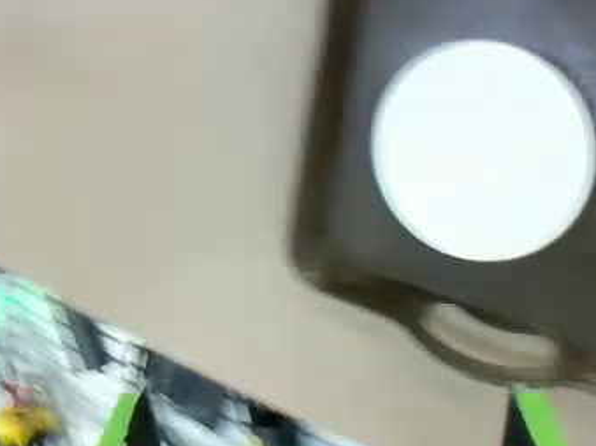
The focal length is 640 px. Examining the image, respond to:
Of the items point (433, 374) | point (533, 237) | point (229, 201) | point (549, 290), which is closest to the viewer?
point (533, 237)

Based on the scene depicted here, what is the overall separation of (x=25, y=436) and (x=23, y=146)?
0.498 m

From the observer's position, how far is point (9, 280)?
87.7cm

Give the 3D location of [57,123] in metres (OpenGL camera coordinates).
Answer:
(-0.218, 0.090, -0.545)

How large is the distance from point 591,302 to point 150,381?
1.823ft

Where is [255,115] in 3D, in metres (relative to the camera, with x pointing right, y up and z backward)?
(-0.030, 0.076, -0.443)

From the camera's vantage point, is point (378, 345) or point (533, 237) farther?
point (378, 345)

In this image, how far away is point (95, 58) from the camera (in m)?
0.504

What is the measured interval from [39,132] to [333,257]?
12.40 inches

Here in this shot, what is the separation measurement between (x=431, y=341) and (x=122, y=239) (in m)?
0.284

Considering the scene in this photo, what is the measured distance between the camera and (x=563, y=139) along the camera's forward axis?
0.290 meters

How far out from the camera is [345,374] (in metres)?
0.456

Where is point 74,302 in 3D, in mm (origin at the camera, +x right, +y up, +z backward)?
(-216, -77, -588)

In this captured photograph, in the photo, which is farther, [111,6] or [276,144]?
[111,6]

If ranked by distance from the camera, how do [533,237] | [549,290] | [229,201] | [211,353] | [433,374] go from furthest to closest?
[211,353]
[229,201]
[433,374]
[549,290]
[533,237]

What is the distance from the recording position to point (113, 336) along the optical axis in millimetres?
791

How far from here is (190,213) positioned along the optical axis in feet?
1.611

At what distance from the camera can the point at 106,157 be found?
0.524 meters

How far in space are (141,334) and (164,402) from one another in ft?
0.784

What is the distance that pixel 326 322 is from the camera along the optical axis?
0.454 m

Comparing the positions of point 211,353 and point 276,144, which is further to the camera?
point 211,353

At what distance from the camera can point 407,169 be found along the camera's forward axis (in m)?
0.334

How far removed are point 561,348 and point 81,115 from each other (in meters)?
0.422
